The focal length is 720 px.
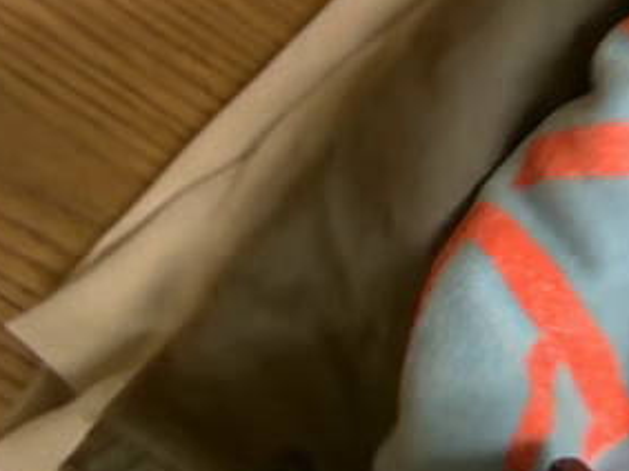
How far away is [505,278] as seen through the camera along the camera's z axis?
0.101m

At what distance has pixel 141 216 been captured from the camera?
0.192m

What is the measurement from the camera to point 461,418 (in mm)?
97

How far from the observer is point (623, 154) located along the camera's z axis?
9.9 centimetres

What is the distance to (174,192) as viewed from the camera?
191 mm

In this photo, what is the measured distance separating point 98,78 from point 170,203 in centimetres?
4.0

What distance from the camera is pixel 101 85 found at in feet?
0.651

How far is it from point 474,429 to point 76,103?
0.144 meters

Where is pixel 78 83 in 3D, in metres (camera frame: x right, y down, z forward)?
(-0.060, -0.039, 0.199)

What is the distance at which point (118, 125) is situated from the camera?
0.197 meters

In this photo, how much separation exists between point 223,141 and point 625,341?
0.389ft

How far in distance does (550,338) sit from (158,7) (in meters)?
0.146

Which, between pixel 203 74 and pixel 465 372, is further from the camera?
pixel 203 74

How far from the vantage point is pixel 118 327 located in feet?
0.595

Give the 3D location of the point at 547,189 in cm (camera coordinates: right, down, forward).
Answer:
(3.4, -0.7, 10.2)

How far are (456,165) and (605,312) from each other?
1.40 inches

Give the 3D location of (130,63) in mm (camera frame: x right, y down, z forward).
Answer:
(-47, -45, 199)

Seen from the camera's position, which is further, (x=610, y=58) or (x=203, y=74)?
(x=203, y=74)

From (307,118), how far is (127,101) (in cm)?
4.9

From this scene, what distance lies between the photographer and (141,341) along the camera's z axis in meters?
0.180

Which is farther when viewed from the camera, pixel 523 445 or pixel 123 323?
pixel 123 323
